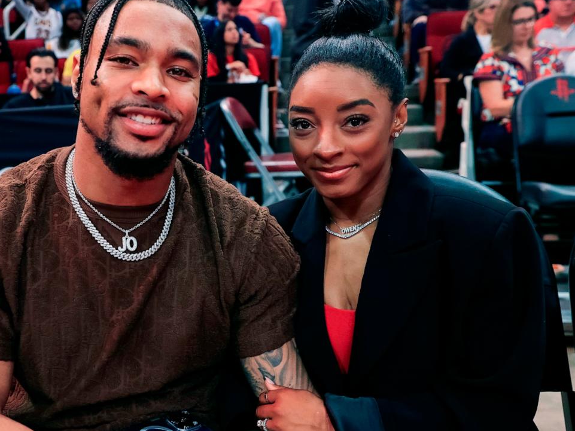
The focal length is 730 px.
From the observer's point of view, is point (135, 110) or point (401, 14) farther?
point (401, 14)

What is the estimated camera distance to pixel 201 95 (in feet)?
5.56

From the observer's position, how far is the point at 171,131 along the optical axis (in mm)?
1551

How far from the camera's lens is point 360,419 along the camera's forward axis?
4.83 ft

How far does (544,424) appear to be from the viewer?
3172 millimetres

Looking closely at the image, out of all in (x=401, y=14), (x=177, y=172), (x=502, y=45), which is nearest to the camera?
(x=177, y=172)

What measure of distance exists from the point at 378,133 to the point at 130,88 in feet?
1.76

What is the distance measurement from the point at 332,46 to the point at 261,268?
0.52 meters

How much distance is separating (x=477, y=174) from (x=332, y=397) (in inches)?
152

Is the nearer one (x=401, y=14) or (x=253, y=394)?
(x=253, y=394)

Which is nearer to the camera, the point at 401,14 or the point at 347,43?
the point at 347,43

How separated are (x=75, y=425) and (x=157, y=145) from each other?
634mm

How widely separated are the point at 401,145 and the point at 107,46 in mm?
5958

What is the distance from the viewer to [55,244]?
1.55 m

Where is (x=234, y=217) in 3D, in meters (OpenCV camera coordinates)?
(-0.12, 0.01, 1.70)

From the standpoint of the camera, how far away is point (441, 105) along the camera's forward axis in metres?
6.29

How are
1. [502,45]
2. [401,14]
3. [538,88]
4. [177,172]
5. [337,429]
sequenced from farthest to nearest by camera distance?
[401,14]
[502,45]
[538,88]
[177,172]
[337,429]

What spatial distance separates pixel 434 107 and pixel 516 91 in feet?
6.75

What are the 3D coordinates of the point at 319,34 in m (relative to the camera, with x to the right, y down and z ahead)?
(0.08, -0.44, 1.80)

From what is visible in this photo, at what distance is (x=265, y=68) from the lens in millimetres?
7587

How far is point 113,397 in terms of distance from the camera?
1.55 m

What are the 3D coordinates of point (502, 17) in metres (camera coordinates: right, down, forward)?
(1.54, -1.42, 5.46)

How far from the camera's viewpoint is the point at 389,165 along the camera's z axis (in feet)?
5.56
